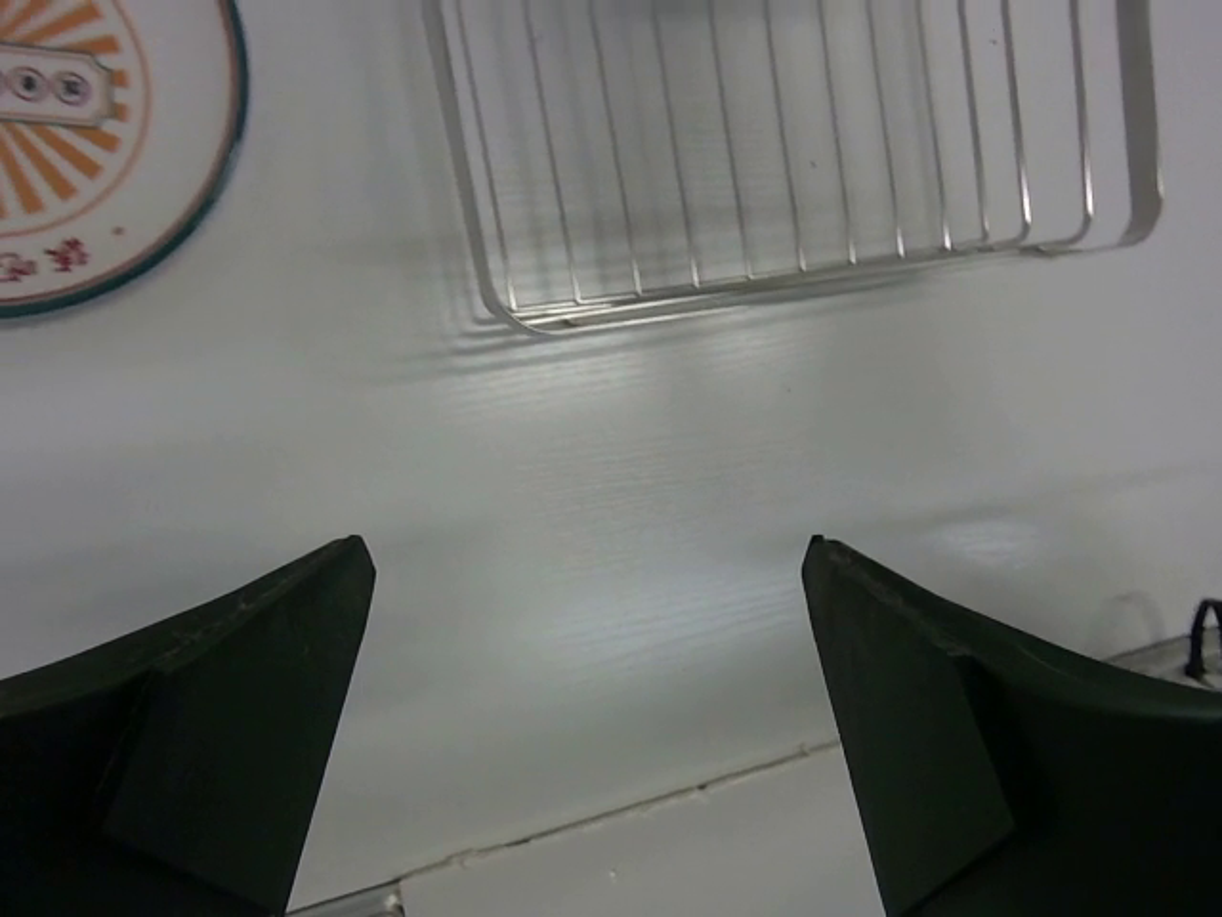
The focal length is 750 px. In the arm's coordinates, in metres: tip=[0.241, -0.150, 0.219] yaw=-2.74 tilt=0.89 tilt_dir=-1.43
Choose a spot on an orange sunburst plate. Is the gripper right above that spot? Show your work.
Orange sunburst plate: at (86, 144)
Spot straight below the gripper: (460, 490)
Offset right in the image ≈ -0.147 m
Offset up in the image ≈ 0.142 m
Image right, in the arm's axes = (cos(yaw), sin(yaw)) = (cos(-2.74), sin(-2.74)) = (-0.920, -0.391)
Image up, in the arm's axes = (-sin(yaw), cos(yaw)) = (0.391, -0.920)
Move = offset right * image right + offset up * image up = -0.147 * (-0.920, -0.391) + 0.142 * (0.391, -0.920) = (0.191, -0.073) m
Target = tip + move = (0.241, -0.150) + (0.191, -0.073) = (0.432, -0.223) m
Length of the move = sqrt(0.191^2 + (-0.073)^2) = 0.204 m
Lined up (within 0.02 m)? 0.204 >= 0.02, so no
